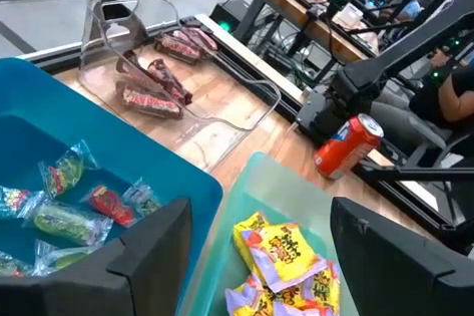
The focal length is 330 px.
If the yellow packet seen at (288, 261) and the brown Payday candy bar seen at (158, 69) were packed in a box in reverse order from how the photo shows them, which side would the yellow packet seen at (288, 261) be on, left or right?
left
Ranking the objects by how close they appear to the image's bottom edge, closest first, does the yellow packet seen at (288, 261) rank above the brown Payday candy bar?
yes
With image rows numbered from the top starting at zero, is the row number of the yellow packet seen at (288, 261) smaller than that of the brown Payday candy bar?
no
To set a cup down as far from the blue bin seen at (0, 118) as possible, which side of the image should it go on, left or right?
right
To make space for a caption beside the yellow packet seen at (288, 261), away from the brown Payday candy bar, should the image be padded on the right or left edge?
right
